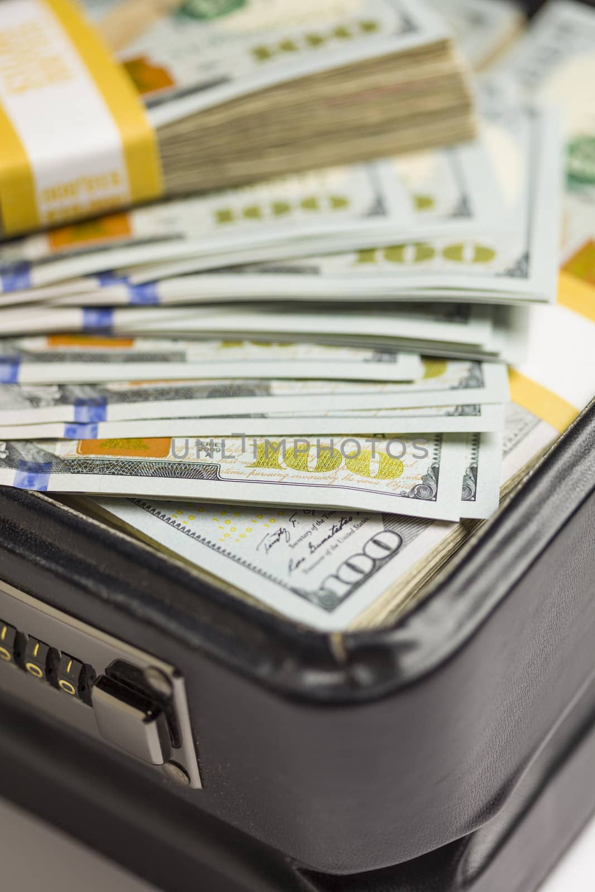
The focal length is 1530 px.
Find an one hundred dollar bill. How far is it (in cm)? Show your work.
Position in the image: (438, 256)
Endpoints: (131, 281), (559, 203)
Span in pixels = √((559 − 131)² + (281 − 203)²) = 435 px
Actual span ≈ 7.8 cm
Distance from the camera = focal length × actual span ÷ span in pixels = 1530 × 7.8 ÷ 435 = 27.4 cm
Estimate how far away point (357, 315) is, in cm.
27.0
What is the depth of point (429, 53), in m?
0.293
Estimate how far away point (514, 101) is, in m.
0.321
